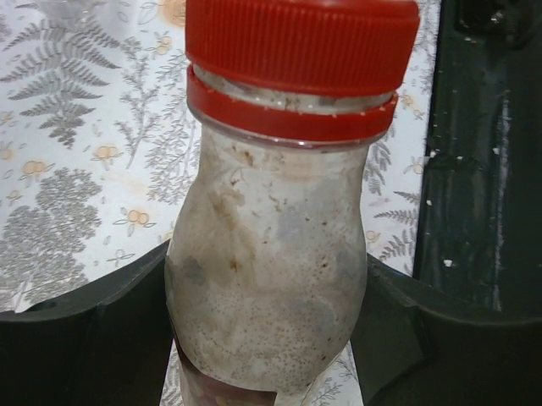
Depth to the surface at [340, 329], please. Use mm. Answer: That's 86 millimeters.
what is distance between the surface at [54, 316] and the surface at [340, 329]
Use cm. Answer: Approximately 7 centimeters.
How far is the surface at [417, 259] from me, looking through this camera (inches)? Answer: Its depth is about 11 inches.
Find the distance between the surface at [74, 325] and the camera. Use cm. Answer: Depth: 6 centimeters.
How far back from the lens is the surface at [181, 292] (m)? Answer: It's roughly 0.09 meters from the lens.
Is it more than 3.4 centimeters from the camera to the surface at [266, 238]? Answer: yep
